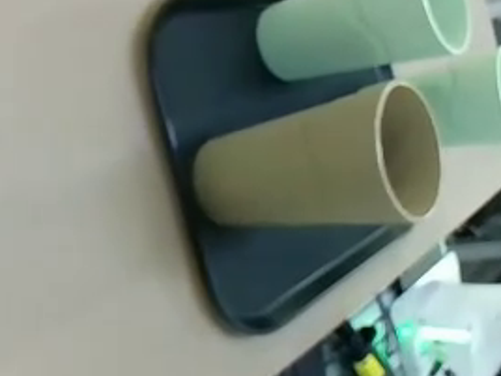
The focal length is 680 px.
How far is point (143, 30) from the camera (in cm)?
46.5
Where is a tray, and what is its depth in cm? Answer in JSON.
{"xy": [212, 85], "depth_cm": 51.2}
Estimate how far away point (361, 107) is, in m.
0.389
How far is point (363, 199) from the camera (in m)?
0.388
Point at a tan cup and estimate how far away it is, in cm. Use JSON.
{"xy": [354, 159], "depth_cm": 38.3}
